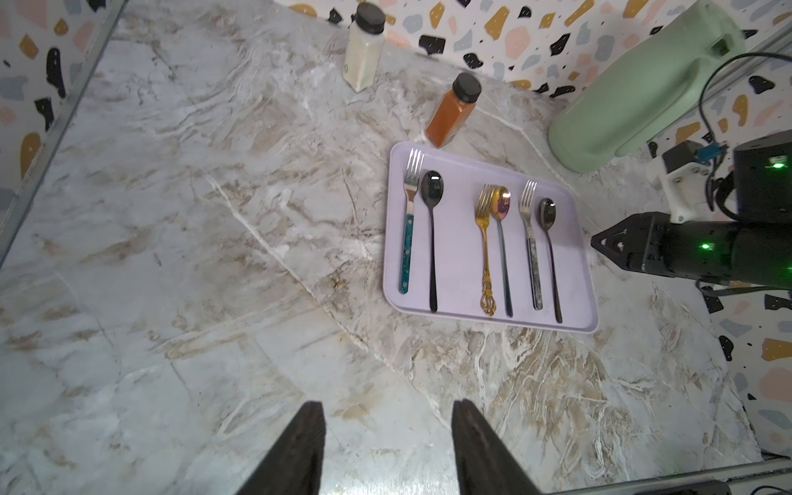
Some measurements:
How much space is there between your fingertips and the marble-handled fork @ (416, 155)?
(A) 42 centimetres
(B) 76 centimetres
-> (A) 42 centimetres
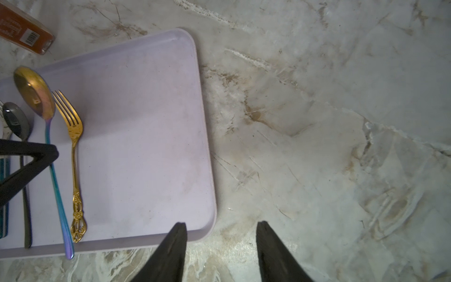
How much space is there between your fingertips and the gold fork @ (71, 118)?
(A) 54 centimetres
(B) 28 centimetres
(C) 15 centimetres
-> (B) 28 centimetres
